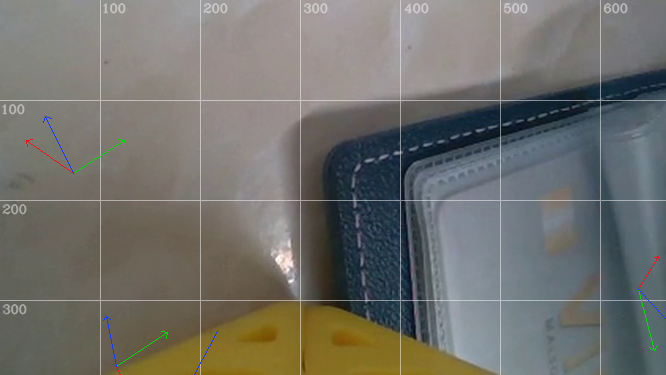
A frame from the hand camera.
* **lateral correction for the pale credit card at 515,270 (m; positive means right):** +0.035
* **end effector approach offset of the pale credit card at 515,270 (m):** 0.011
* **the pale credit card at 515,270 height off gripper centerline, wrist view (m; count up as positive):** +0.003
